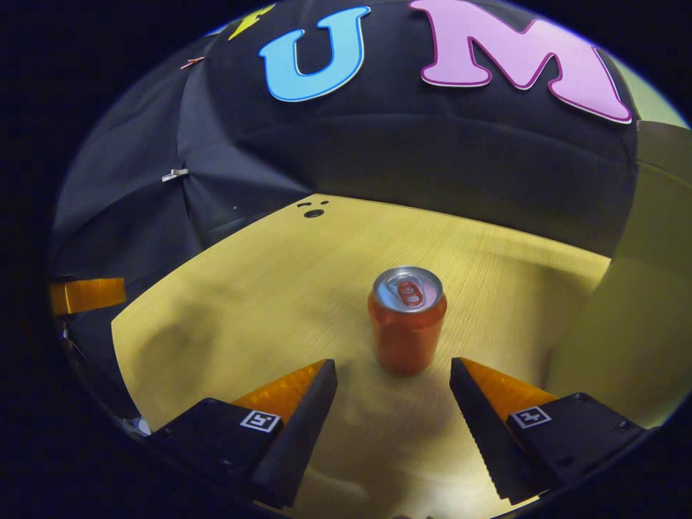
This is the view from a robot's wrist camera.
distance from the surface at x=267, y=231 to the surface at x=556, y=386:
64.9cm.
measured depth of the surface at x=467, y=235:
42.3cm.
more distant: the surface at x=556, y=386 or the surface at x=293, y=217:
The surface at x=293, y=217.
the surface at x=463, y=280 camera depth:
31.3cm.
